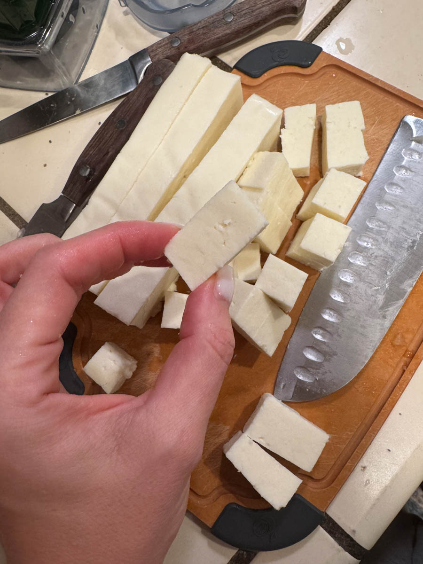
Please report the distance between the lens and the black rubber grip on cutting board at <267, 525>. Give it in meters. Use a full sentence. The black rubber grip on cutting board at <267, 525> has a depth from the camera of 0.286 m.
Please report the distance between the lens and the spot at pixel <156, 130>. Give it in meters. Use a full sentence. The spot at pixel <156, 130> has a depth from the camera of 0.297 m.
Please report the distance between the lens and the white cheese block at <140, 144>. Give it in meters. Use a full sentence. The white cheese block at <140, 144> has a depth from the camera of 0.297 m.
Please report the distance between the lens and the spot at pixel <386, 405>. Give it in meters. Use a full sentence. The spot at pixel <386, 405> has a depth from the camera of 0.297 m.
Please report the distance between the lens and the spot at pixel <140, 202>. Give it in meters. Use a full sentence. The spot at pixel <140, 202> has a depth from the camera of 0.293 m.
Please report the distance between the lens and the spot at pixel <412, 162>. Give it in meters. Use a full sentence. The spot at pixel <412, 162> has a depth from the camera of 0.308 m.
